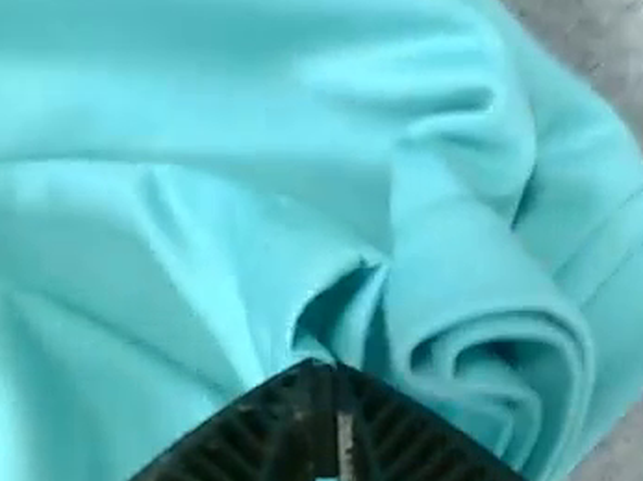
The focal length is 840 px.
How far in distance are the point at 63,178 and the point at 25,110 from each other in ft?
0.045

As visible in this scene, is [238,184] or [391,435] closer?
[391,435]

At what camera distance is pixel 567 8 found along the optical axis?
0.152 meters

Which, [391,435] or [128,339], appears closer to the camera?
[391,435]

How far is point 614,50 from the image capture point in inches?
6.08

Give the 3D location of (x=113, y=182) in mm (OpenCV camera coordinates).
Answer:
(-38, -11, 159)

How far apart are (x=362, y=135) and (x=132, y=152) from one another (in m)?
0.042

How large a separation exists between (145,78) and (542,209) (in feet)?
0.255

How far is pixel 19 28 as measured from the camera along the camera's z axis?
0.155 meters

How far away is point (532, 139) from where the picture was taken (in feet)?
0.504

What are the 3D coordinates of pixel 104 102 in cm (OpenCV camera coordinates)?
(-3.9, -2.5, 15.6)

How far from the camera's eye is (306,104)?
0.156m

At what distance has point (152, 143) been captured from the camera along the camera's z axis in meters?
0.158

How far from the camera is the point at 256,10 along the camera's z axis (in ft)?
0.496

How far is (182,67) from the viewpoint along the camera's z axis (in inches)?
6.08

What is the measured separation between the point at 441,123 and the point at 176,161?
1.95 inches

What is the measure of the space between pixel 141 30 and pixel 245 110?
2.2 centimetres

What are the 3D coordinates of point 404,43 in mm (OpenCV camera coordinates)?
(15, -35, 152)

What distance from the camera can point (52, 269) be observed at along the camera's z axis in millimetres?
164

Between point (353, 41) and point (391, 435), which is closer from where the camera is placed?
point (391, 435)

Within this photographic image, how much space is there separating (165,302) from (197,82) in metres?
0.042
